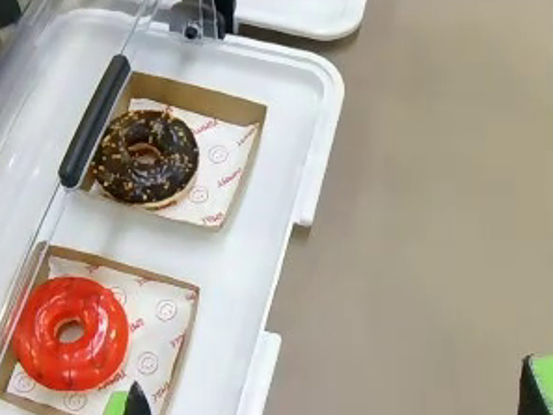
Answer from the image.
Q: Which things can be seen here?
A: There are two donuts, two cardboard trays with printed paper liners, a white tray-like surface, a clear cover with a black handle, and green-and-black gripper tips.
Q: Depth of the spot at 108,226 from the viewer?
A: 56.7 cm
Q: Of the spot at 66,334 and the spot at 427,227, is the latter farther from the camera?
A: yes
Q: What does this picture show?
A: Two glazed donuts sit in separate paper-lined cardboard trays on a white surface with a clear cover, next to a plain brownish-grey area.
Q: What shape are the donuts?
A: Round rings with center holes
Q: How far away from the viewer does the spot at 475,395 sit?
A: 53.0 cm
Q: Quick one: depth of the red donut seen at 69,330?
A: 51.1 cm
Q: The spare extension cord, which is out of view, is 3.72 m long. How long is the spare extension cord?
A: 3.72 m
